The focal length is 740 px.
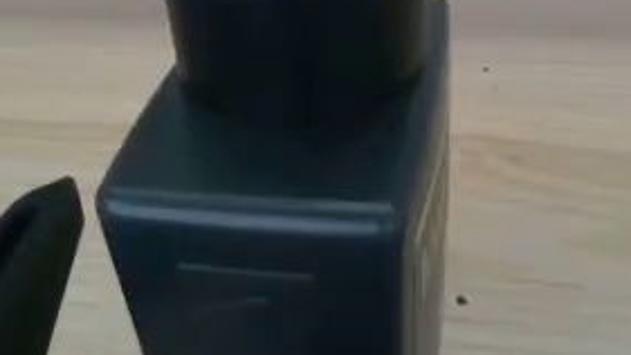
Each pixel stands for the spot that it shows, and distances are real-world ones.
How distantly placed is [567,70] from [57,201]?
0.739 ft

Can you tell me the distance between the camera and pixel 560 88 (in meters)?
0.276

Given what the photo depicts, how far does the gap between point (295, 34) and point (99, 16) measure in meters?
0.311

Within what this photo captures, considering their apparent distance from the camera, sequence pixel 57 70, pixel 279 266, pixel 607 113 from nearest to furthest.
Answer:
pixel 279 266 → pixel 607 113 → pixel 57 70

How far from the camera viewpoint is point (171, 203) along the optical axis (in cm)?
7.4

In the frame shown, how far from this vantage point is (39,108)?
29.9cm

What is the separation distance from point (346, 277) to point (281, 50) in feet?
0.082

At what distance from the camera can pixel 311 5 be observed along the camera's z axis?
0.076 m

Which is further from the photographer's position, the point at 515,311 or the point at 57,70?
the point at 57,70

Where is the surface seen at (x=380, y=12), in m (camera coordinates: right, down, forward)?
(0.007, -0.017, 0.080)

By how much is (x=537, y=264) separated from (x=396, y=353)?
0.137 meters

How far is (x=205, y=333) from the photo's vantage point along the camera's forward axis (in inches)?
3.21

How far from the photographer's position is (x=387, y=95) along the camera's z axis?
0.283 feet

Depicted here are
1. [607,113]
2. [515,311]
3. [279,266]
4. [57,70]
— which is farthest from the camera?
[57,70]

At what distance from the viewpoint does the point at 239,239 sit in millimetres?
73

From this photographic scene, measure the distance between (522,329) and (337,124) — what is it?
12.3 centimetres

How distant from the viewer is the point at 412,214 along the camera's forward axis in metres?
0.073

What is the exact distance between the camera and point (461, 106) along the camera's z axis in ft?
0.891

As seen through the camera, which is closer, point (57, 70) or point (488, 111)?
point (488, 111)

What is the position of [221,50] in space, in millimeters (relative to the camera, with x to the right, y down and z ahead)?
(-10, -14, 81)

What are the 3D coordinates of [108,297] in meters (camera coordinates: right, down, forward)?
(-0.059, 0.035, 0.208)

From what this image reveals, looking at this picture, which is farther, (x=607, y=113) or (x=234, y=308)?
(x=607, y=113)

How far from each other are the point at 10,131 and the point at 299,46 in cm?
23.8
